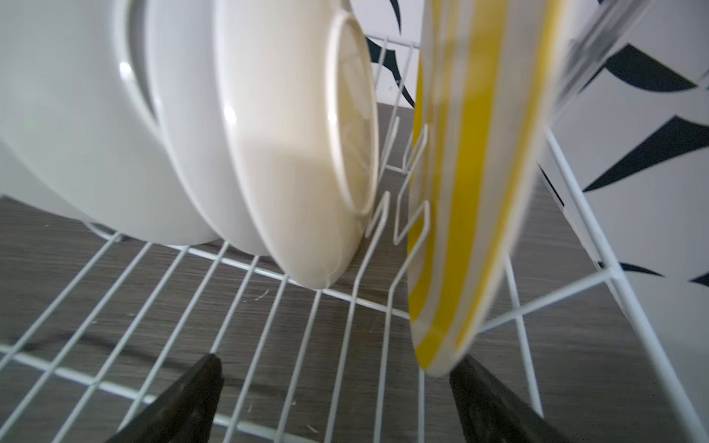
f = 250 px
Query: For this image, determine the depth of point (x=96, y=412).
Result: 6 inches
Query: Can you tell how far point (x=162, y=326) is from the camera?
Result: 7 inches
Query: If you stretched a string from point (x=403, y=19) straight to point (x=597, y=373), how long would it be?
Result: 17 inches
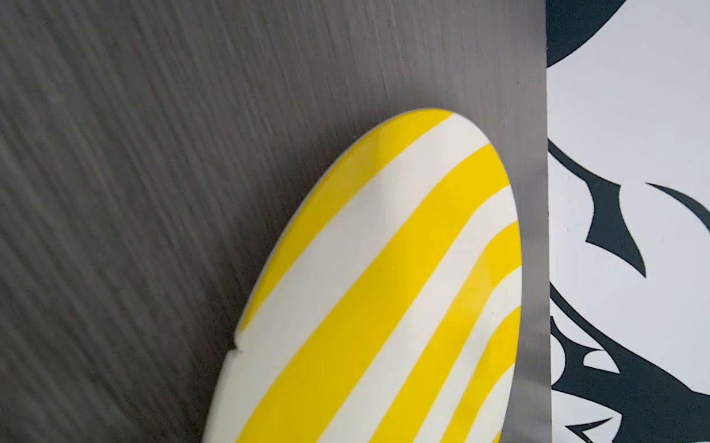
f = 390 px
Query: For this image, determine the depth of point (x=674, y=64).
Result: 12 inches
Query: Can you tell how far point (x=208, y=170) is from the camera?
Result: 4 inches
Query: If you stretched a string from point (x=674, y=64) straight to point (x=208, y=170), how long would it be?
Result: 14 inches
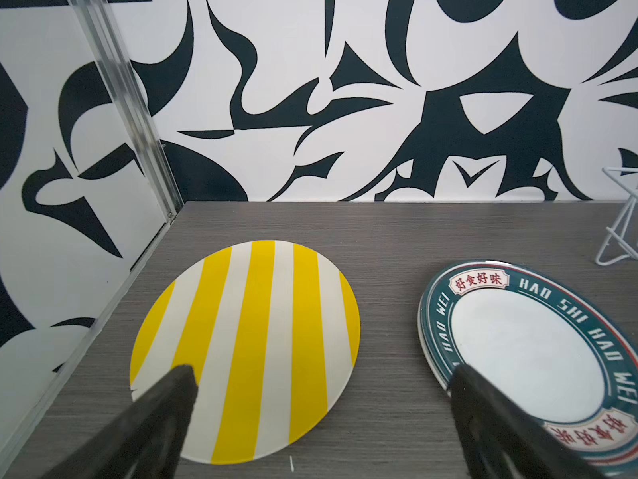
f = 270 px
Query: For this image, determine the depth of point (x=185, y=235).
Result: 18 inches
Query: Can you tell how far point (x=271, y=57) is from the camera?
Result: 16 inches
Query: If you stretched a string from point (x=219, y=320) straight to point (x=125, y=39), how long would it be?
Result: 16 inches
